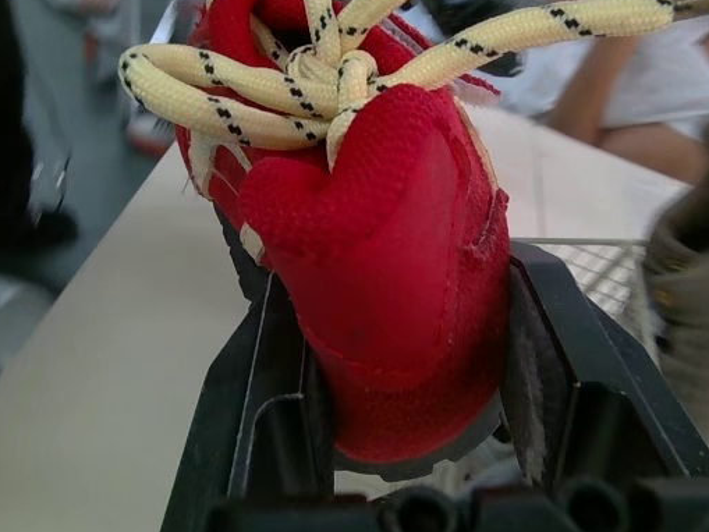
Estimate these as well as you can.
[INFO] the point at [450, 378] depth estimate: 3.0 in
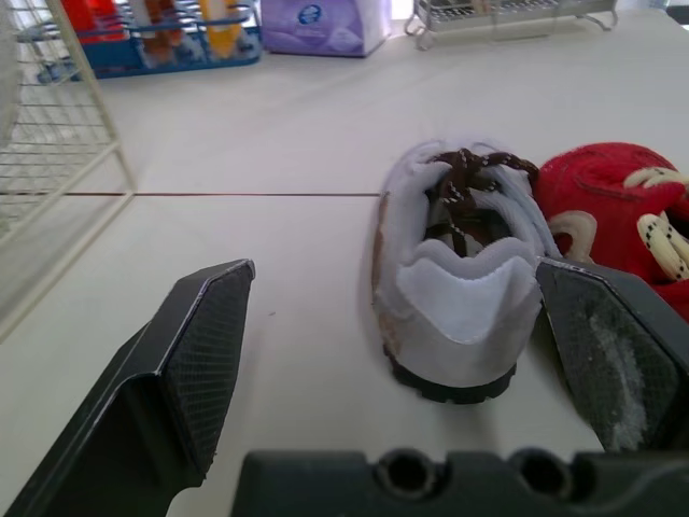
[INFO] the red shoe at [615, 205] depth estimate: 5.6 in
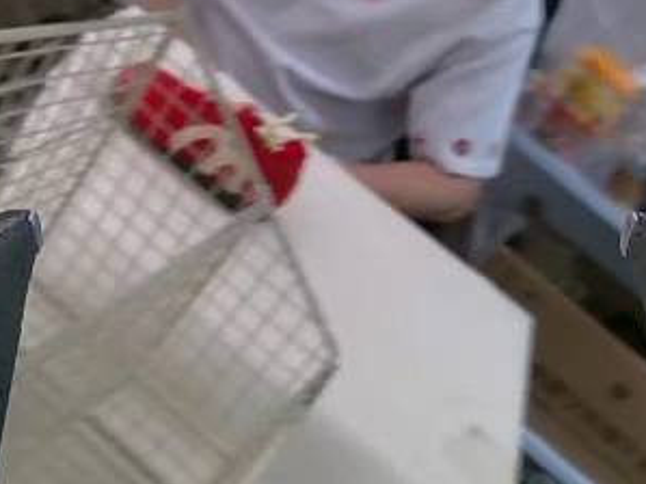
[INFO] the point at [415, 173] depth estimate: 42.3 in
